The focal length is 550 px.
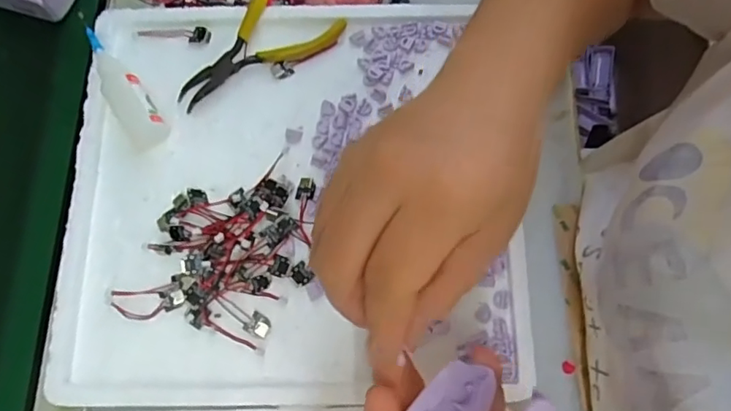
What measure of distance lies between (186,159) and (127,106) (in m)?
0.048

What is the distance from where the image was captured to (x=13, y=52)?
401 millimetres

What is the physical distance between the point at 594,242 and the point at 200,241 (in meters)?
0.233

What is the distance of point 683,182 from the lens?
9.52 inches

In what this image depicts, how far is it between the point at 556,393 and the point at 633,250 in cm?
11.9

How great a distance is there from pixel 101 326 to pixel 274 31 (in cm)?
21.9

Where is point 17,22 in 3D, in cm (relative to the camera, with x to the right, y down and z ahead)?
(-25.9, -13.6, 40.9)

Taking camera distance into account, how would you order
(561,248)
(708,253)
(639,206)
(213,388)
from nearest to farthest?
(708,253) → (639,206) → (213,388) → (561,248)

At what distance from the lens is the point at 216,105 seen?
35.8 centimetres

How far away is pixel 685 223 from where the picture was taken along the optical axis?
0.230 metres

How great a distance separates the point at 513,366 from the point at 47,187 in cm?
33.2

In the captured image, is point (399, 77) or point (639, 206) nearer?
point (639, 206)

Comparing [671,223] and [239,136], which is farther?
[239,136]

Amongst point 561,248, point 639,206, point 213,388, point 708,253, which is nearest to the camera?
point 708,253

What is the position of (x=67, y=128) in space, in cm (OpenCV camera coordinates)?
(-21.4, -5.5, 39.6)

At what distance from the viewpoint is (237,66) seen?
358 millimetres

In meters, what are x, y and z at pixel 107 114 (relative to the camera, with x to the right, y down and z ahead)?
(-0.162, -0.058, 0.347)

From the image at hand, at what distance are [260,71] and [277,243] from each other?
4.59 inches

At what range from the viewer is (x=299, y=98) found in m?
0.360

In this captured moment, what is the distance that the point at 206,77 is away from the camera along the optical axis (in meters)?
0.358

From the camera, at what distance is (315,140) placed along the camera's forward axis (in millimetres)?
352

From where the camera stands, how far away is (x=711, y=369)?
8.48 inches

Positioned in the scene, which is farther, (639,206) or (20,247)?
(20,247)
